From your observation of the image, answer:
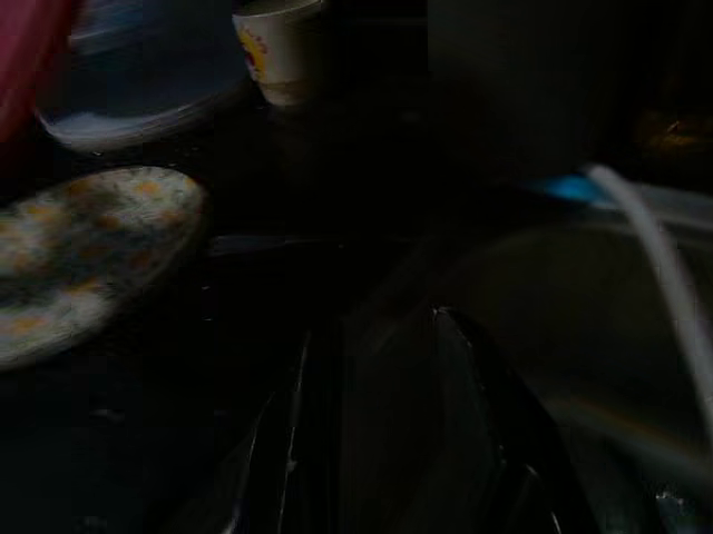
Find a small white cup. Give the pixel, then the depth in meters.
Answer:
(279, 43), 0.398 meters

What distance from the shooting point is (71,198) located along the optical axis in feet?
1.150

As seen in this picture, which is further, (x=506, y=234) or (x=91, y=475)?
(x=506, y=234)

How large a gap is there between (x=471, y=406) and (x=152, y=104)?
468 mm

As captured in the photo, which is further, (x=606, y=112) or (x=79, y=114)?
(x=79, y=114)

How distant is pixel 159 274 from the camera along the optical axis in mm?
280

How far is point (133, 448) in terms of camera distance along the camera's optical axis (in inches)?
7.55

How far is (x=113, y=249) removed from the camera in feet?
1.006

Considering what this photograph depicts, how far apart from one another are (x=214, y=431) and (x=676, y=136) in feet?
1.014

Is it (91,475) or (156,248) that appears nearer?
(91,475)

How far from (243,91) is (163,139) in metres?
0.097

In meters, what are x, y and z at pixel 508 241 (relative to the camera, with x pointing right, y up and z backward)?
(0.088, 0.011, -0.261)

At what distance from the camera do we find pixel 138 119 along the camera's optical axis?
1.414 ft

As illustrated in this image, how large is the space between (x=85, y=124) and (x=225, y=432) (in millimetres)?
390

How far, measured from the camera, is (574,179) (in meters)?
0.282

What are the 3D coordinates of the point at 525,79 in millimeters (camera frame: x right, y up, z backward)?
(94, 102, -251)

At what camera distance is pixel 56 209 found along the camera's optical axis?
1.132 ft

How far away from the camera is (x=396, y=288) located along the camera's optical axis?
245mm
